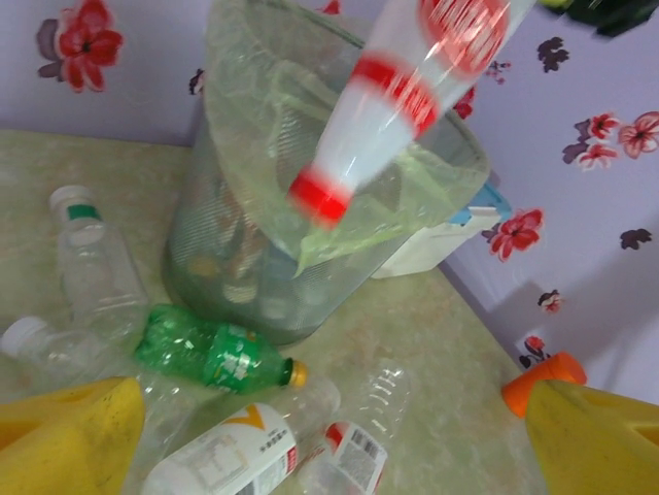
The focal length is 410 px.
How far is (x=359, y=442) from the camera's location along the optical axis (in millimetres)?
361

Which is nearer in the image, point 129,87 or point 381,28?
point 381,28

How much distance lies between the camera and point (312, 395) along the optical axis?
39.1 centimetres

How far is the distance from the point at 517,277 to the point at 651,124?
0.316 meters

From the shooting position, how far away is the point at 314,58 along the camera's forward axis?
18.45 inches

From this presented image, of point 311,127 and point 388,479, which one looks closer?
point 311,127

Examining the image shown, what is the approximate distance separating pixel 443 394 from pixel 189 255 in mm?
385

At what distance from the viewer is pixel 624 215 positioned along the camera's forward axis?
637 mm

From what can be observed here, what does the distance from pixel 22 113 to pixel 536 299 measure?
838mm

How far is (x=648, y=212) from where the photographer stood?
0.616 metres

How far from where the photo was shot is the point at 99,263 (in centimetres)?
36.6

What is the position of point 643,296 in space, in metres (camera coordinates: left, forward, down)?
(-0.491, 0.628, 0.077)

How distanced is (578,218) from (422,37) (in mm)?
640

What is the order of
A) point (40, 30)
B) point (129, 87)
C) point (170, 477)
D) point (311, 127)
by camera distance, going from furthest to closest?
point (129, 87), point (40, 30), point (170, 477), point (311, 127)

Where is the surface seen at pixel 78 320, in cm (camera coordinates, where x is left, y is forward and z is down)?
(21.0, 33.6, 6.1)

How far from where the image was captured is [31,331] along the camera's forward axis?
316 millimetres

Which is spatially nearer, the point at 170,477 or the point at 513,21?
the point at 513,21

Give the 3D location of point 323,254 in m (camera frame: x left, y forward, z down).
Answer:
(0.004, 0.315, 0.005)

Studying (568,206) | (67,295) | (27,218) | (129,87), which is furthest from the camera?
(568,206)

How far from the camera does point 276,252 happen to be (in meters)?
0.344

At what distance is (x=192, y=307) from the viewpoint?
415 mm

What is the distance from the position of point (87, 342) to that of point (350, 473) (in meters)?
0.241

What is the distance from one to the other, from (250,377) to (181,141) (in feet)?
1.450
